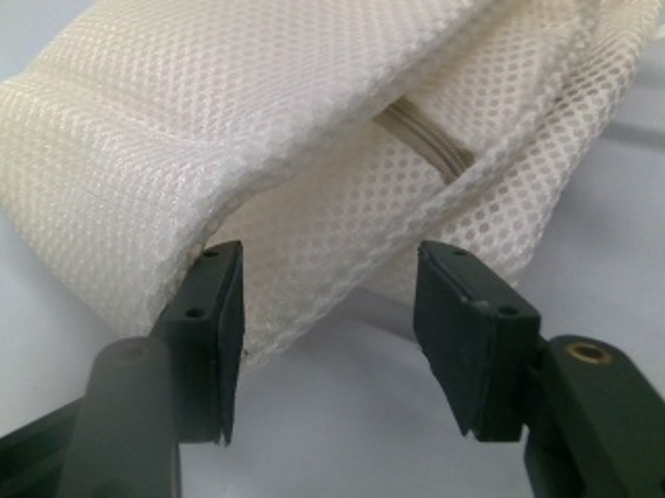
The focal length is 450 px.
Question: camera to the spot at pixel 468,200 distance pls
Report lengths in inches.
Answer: Estimated at 5.2 in.

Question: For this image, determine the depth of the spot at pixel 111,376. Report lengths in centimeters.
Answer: The camera is 6.2 cm from the spot at pixel 111,376.

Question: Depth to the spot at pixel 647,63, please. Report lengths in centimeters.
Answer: About 20.8 cm from the camera.

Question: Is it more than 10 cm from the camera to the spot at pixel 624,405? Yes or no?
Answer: no

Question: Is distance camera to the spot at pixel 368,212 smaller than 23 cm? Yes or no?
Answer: yes

